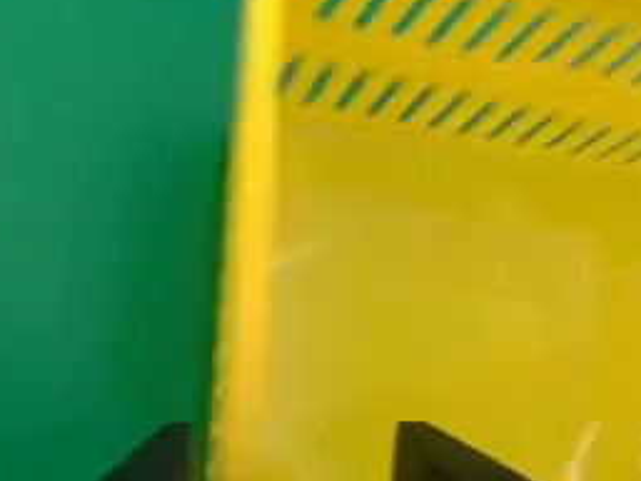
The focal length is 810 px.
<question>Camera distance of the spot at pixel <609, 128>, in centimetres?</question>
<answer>16.7</answer>
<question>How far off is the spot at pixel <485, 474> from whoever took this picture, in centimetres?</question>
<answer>8.7</answer>
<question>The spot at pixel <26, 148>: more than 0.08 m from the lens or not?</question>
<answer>Yes</answer>
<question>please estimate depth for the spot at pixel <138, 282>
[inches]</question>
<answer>5.8</answer>
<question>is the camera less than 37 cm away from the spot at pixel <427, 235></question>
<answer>Yes</answer>
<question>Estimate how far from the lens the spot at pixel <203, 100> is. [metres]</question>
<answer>0.161</answer>
